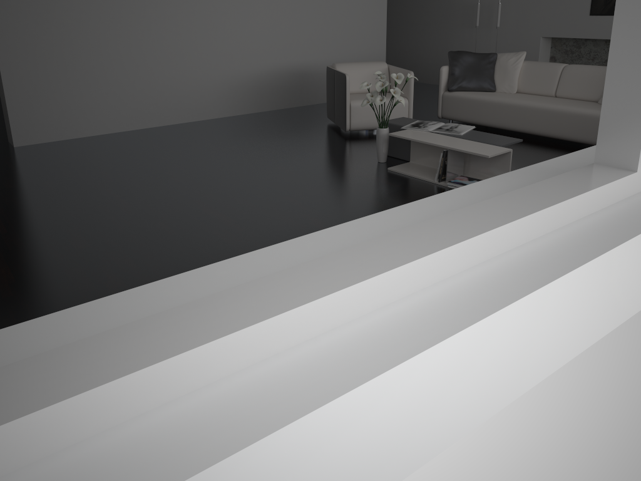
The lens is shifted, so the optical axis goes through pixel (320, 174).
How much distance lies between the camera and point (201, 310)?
78 centimetres

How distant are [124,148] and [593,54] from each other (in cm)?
626

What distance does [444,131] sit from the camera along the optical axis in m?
4.56

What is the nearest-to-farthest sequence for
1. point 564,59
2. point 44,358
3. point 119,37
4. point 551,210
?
point 44,358, point 551,210, point 119,37, point 564,59

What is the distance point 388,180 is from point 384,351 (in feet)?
12.0

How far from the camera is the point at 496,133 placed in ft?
19.4

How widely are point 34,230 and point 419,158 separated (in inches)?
118

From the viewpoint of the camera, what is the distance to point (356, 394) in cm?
140

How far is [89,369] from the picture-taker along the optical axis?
0.65 meters

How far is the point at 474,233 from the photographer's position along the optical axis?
3.36 feet

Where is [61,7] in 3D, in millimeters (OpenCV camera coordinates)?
(-2638, -1698, 5604)

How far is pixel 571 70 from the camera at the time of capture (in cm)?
579

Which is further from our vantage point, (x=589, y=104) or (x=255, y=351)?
(x=589, y=104)

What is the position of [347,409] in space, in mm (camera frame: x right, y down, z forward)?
(67, 595, 1394)

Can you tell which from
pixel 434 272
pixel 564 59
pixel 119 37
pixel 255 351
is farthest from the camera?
pixel 564 59

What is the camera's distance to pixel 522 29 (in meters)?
8.09

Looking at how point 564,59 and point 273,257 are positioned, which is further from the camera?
point 564,59

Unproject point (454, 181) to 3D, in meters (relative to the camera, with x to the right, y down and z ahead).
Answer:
(1.02, 0.05, 4.19)

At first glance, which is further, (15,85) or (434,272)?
(15,85)

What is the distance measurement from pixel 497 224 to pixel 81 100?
18.8 feet

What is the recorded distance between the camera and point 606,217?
125cm

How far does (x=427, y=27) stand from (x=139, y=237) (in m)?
7.40

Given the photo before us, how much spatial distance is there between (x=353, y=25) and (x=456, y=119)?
250cm
